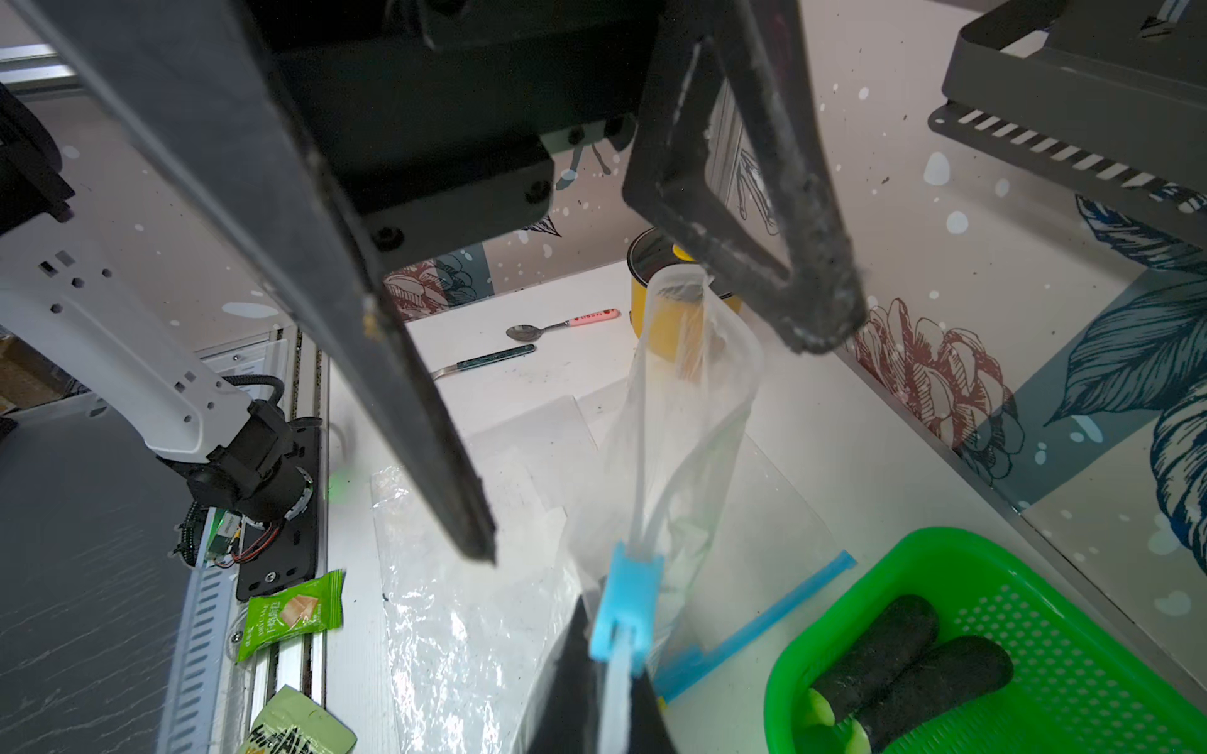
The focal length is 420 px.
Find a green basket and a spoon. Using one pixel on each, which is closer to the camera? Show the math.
Green basket: pixel (1083, 697), depth ≈ 32.6 cm
Spoon: pixel (525, 333), depth ≈ 66.6 cm
Compare the depths: 32.6 < 66.6
Answer: green basket
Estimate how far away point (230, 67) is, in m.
0.049
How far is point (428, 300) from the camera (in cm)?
75.4
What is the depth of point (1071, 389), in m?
0.428
